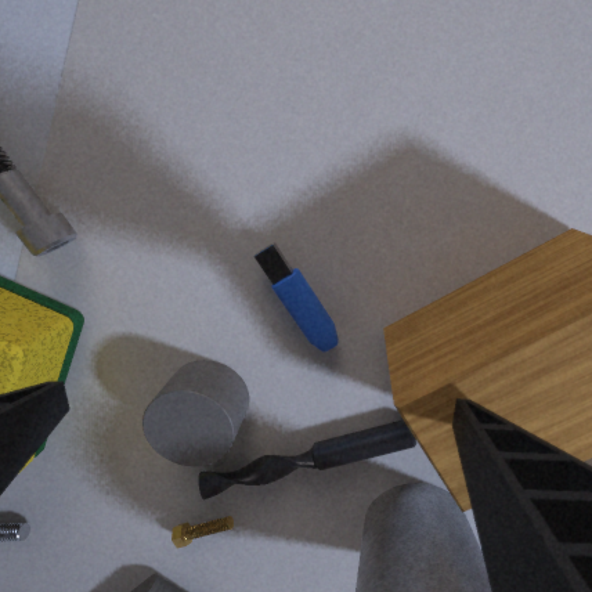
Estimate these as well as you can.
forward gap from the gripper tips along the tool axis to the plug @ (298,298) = 5 cm
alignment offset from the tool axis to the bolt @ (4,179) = 9 cm left and 5 cm up
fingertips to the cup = 5 cm right, 7 cm down and 1 cm forward
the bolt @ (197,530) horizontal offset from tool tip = 5 cm left
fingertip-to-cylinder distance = 5 cm
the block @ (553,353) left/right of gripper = right
